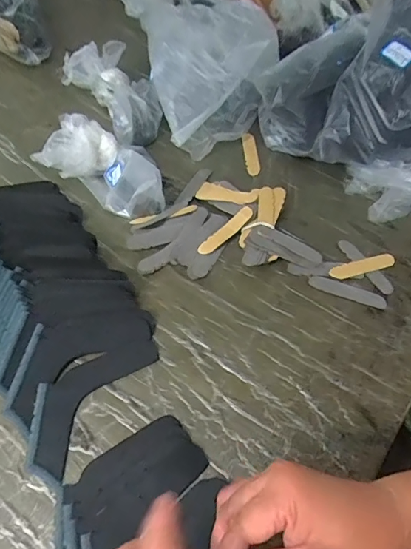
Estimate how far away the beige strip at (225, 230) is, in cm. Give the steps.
Edges: (199, 254), (252, 209)
Real span ≈ 8.3 cm
Apparent span = sqrt((252 - 199)^2 + (254 - 209)^2) = 70 px
Focal length ≈ 440 px
Depth = focal length * real span / apparent span = 440 * 8.3 / 70 = 52.2 cm
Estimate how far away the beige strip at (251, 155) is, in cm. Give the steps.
Edges: (246, 133), (254, 176)
Real span ≈ 6.3 cm
Apparent span = sqrt((254 - 246)^2 + (176 - 133)^2) = 44 px
Depth = focal length * real span / apparent span = 440 * 6.3 / 44 = 63.0 cm
